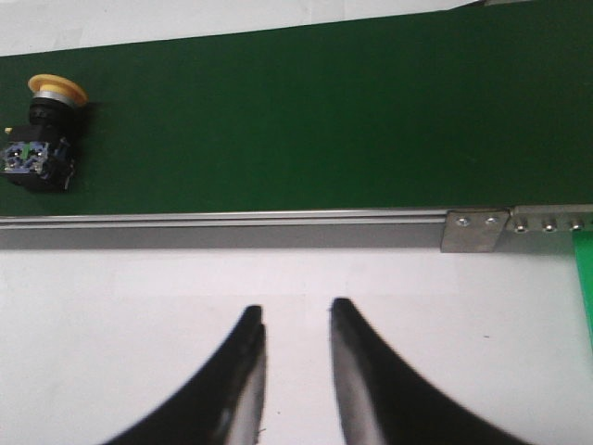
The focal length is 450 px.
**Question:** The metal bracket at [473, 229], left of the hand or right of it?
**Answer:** Right.

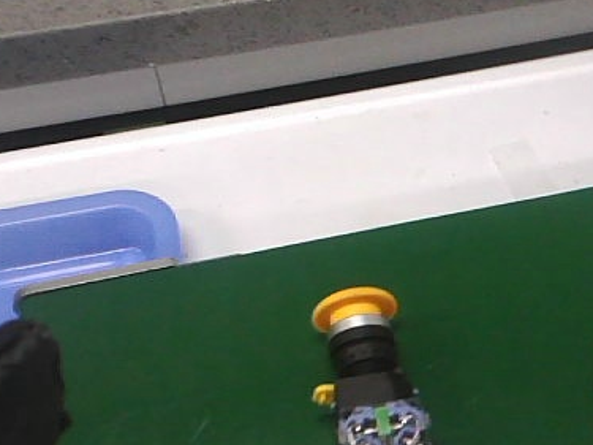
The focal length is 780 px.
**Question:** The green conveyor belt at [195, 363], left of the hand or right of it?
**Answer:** Left.

